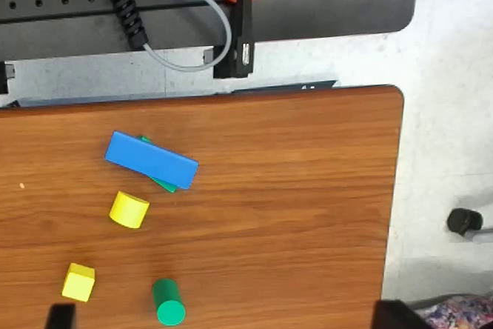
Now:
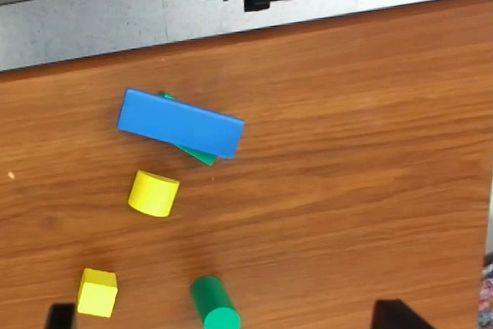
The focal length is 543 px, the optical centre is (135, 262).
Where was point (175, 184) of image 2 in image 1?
[145, 204]
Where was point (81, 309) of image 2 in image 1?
[65, 294]
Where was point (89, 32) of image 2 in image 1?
[98, 68]
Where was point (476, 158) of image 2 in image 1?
[376, 207]
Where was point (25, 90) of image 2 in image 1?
[39, 123]
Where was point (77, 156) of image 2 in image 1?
[73, 176]
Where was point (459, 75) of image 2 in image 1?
[362, 144]
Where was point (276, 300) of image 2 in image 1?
[219, 302]
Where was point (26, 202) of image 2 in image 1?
[31, 207]
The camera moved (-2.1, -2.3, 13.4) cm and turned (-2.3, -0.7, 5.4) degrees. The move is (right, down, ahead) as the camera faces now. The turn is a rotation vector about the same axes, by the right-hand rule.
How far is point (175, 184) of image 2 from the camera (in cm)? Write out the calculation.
In image 1: (145, 204)
Lens distortion: small
Without the rotation = (145, 204) rotated by (2.3, 0.7, -5.4) degrees = (145, 181)
Disparity in x = 145 - 175 = -30 px
Pixels from centre = 145 - 135 = 10 px
Depth = (focal length × move right - pixels from centre × move ahead) / disparity = (543 × (-2.1) - 10 × 13.4) / (-30) = (-1140.3 - 134) / (-30) = -1274.3 / (-30) = 42.5 cm
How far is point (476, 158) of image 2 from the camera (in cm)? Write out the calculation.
In image 1: (376, 207)
Lens distortion: small
Without the rotation = (376, 207) rotated by (2.3, 0.7, -5.4) degrees = (378, 161)
Disparity in x = 378 - 476 = -98 px
Pixels from centre = 378 - 135 = 243 px
Depth = (focal length × move right - pixels from centre × move ahead) / disparity = (543 × (-2.1) - 243 × 13.4) / (-98) = (-1140.3 - 3256.2) / (-98) = -4396.5 / (-98) = 44.9 cm
